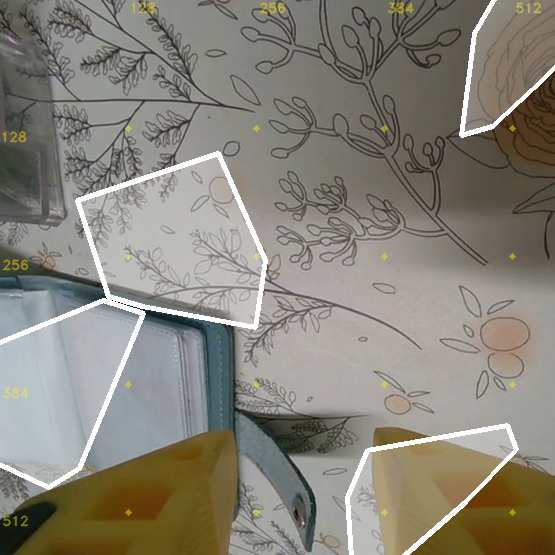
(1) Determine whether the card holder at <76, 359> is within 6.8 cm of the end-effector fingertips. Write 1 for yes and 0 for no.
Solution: 0
